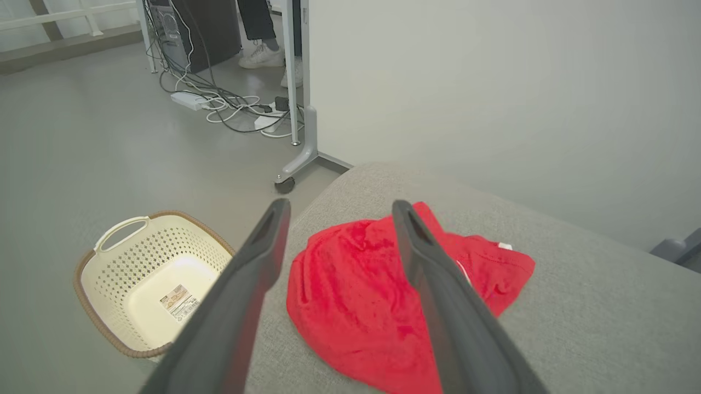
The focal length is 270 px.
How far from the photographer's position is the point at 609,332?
0.806 ft

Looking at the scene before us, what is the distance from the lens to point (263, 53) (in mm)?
1458

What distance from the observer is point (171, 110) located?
1.182 meters

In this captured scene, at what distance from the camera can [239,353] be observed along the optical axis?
61 millimetres

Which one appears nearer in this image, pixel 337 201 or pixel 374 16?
pixel 337 201

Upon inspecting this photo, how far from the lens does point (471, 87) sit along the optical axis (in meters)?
0.590

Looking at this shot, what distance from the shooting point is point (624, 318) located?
257 mm

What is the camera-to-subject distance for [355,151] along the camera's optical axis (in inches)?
34.09

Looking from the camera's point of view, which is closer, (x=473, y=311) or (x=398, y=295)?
(x=473, y=311)

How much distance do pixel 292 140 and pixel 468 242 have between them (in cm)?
88.9

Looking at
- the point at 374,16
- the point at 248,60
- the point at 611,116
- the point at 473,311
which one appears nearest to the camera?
the point at 473,311

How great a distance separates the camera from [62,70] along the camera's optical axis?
1377 mm

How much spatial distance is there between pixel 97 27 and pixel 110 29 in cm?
6.7

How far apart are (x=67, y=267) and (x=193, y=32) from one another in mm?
1191

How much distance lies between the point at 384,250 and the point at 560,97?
0.520m

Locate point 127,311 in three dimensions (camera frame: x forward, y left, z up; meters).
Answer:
(0.523, 0.452, -0.253)

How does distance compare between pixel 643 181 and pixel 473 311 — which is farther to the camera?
pixel 643 181

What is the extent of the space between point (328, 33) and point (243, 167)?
0.527 meters

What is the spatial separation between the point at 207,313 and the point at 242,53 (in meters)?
1.871

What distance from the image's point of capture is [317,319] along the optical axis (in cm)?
21.1

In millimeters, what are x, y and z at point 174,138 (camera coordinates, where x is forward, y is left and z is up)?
(1043, 693, 193)

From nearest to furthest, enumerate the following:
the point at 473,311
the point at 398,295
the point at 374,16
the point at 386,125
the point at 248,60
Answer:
the point at 473,311
the point at 398,295
the point at 374,16
the point at 386,125
the point at 248,60

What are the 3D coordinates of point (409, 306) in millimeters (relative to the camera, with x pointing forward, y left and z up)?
(222, -49, -99)
